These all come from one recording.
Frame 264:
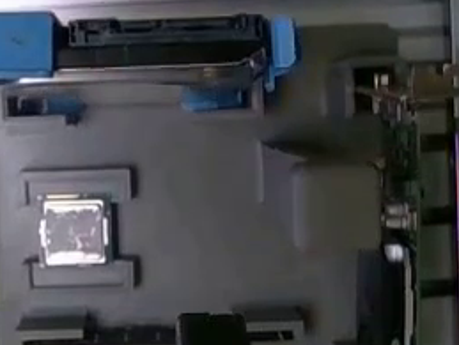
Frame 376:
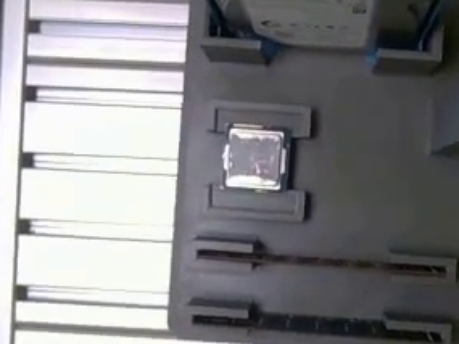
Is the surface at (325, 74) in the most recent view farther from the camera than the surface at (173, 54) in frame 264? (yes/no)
yes
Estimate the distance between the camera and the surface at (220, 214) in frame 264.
14.6 inches
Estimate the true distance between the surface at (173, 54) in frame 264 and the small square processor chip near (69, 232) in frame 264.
6.5 inches
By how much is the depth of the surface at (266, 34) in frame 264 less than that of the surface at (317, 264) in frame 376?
5.4 inches
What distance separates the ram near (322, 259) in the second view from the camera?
14.0 inches
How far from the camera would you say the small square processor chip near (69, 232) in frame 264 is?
13.9 inches
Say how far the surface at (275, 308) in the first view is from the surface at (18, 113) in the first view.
6.5 inches
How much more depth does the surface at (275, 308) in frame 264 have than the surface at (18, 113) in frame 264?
2.0 inches
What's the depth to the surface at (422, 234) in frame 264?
15.4 inches
